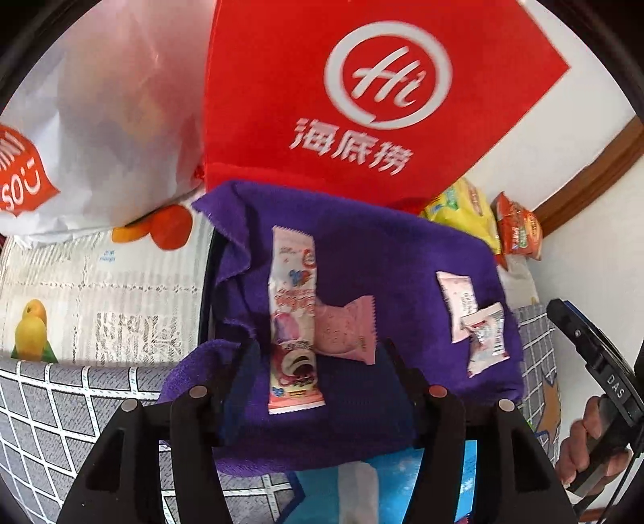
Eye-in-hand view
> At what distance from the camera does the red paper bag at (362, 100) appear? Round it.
5 inches or so.
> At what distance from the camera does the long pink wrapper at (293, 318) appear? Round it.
6 inches or so.
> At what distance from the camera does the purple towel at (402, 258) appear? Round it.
10 inches or so.
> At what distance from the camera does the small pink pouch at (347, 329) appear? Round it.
7 inches or so.
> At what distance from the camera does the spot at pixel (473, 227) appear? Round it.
11 inches or so.
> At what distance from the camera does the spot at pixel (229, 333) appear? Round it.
6 inches or so.
